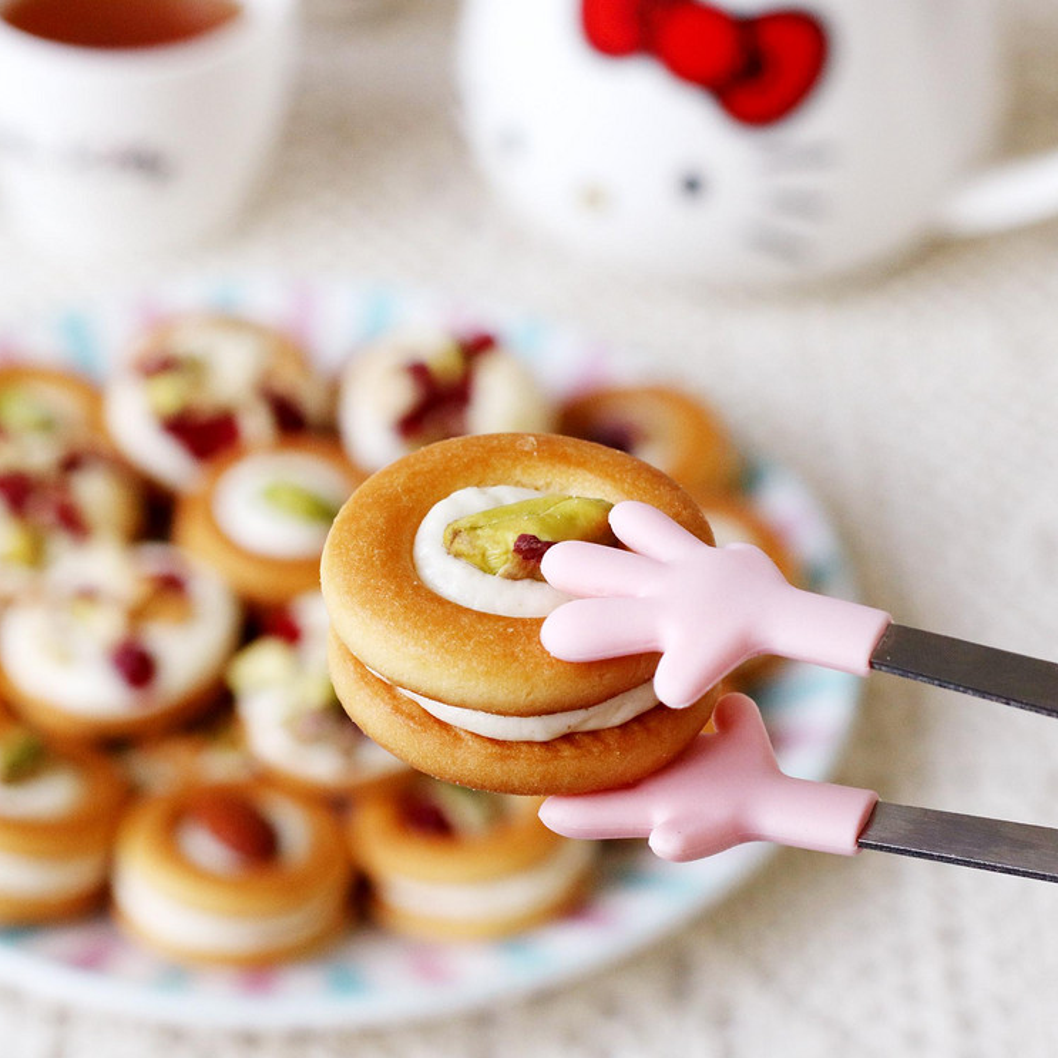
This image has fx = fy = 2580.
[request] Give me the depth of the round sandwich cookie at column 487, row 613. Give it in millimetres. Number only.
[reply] 293
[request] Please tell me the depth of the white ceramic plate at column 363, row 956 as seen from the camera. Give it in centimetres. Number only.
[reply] 43.3
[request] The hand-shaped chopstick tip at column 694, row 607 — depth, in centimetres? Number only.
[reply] 27.9
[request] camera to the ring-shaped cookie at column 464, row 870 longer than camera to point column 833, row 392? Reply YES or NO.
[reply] NO
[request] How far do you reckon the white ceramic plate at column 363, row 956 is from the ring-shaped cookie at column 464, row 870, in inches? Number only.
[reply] 0.9
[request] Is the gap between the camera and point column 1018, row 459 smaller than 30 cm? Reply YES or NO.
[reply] NO
